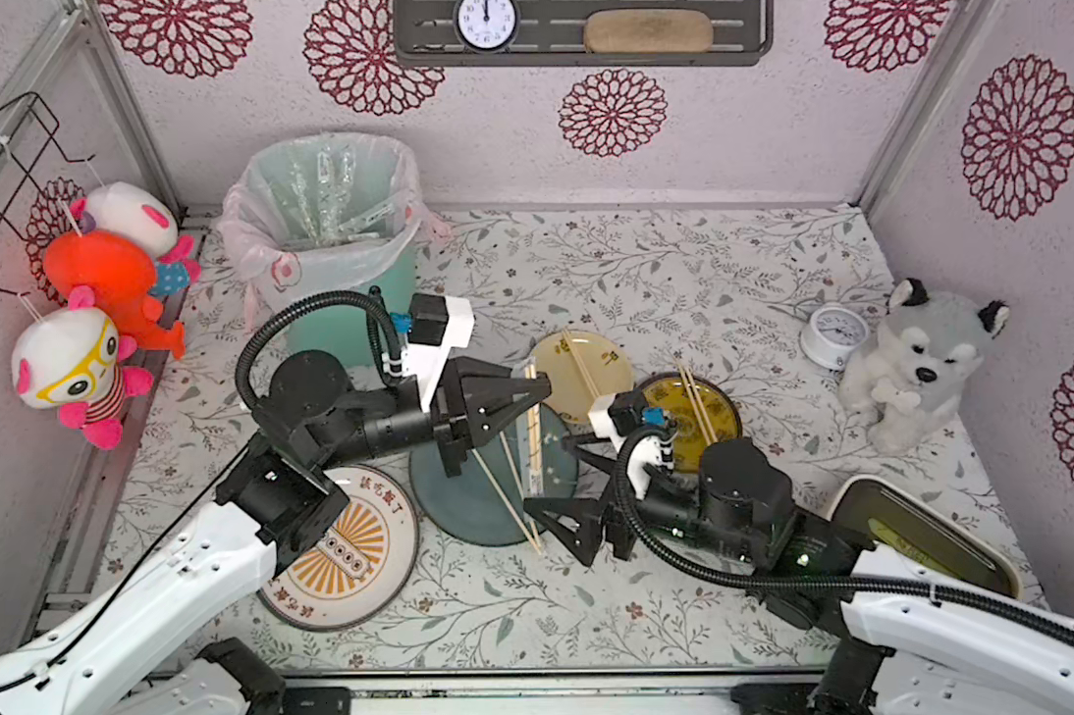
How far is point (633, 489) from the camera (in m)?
0.650
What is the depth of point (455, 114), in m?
1.142
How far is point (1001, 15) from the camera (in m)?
0.964
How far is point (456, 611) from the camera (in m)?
0.834
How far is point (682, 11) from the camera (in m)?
0.940
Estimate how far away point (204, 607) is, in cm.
50.6
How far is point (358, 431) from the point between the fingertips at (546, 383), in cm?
16.2
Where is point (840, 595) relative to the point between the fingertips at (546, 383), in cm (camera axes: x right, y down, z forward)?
21.9, 15.2, -6.9
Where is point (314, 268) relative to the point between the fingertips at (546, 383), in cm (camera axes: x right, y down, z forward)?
-24.7, -10.1, 20.5
